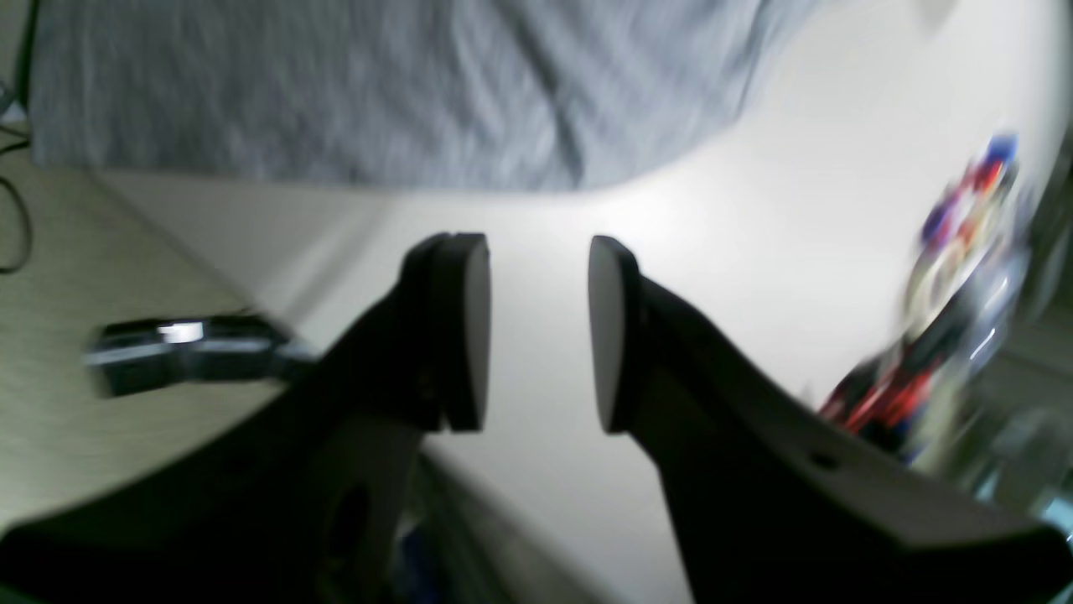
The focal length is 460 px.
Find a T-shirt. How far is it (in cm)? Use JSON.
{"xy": [377, 85], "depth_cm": 19.8}
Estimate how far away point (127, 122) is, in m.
0.159
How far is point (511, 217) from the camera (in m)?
0.256
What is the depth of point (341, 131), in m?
0.196
